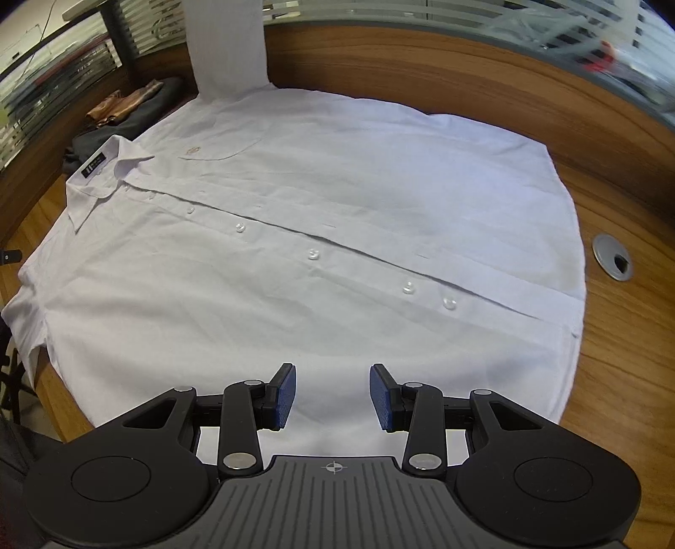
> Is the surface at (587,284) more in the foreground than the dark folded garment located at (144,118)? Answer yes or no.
Yes.
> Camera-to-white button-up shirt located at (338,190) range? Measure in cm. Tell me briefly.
Roughly 29.0 cm.
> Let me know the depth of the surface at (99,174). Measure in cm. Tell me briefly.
About 41.1 cm.
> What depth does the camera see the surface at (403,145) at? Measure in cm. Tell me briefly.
Estimated at 31.2 cm.
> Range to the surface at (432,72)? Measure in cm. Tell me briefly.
Close to 30.6 cm.
